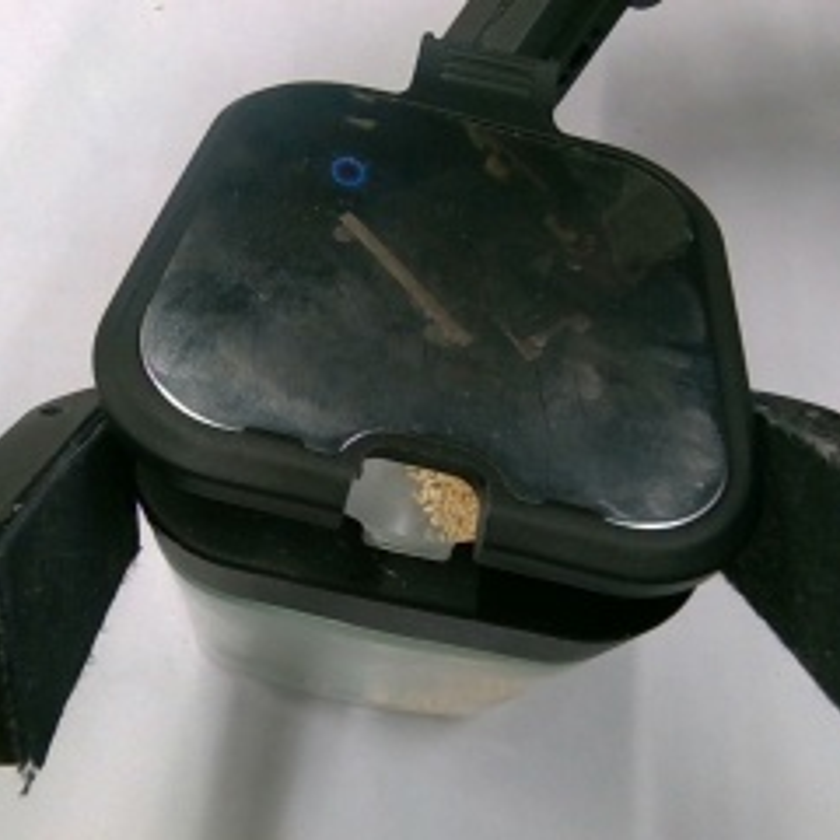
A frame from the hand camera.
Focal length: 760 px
The real width of the black lid is roughly 6.9 cm.
The black lid is at a depth of 8.6 cm.
